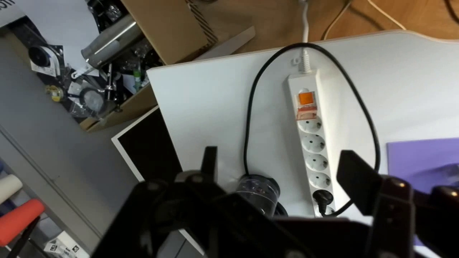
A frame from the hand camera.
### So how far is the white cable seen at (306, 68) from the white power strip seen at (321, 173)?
8.1 in

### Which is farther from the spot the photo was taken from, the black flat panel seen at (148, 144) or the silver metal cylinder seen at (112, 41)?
the black flat panel

